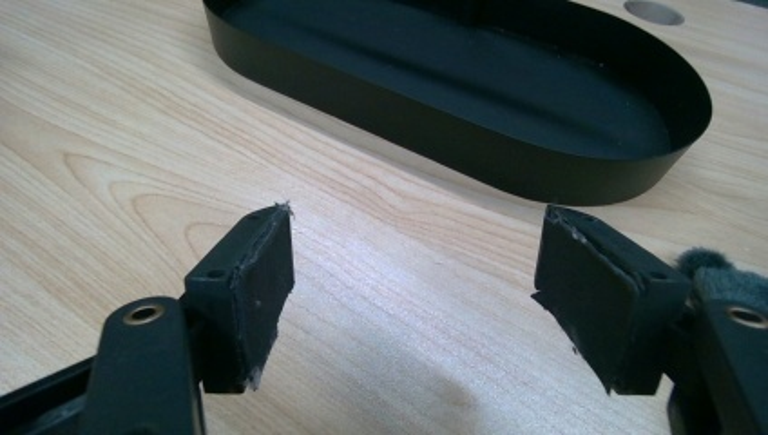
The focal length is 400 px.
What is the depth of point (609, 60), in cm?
25.5
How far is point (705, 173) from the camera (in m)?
0.205
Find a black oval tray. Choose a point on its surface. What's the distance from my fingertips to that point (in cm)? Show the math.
Where the fingertips would meet: at (414, 240), depth ≈ 11.2 cm
Black oval tray: at (526, 89), depth ≈ 23.7 cm
Ahead = object depth − fingertip depth = 23.7 − 11.2 = 12.5 cm
Right of the fingertips ≈ 7.7 cm
Down from the fingertips ≈ -8.3 cm
Distance = √(ahead² + right² + down²) = √(12.5² + 7.7² + (-8.3)²) = 16.9 cm
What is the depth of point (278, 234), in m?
0.089
